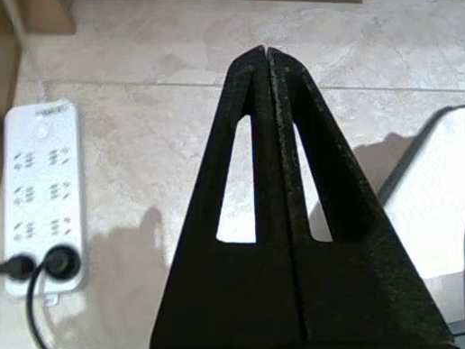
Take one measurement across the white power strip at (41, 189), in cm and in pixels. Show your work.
Actual size: about 24.1 cm
Endpoints: (36, 103), (47, 293)
Size in pixels = sqrt((47 - 36)^2 + (293 - 103)^2) = 190 px
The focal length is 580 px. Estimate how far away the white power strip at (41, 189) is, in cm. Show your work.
Depth = focal length * actual size / size in pixels = 580 * 24.1 / 190 = 73.6 cm
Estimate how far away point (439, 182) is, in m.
0.477
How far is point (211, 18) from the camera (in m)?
0.832
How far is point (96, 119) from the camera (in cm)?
79.1
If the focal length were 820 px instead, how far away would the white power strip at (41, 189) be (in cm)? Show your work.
Depth = focal length * actual size / size in pixels = 820 * 24.1 / 190 = 104.0 cm
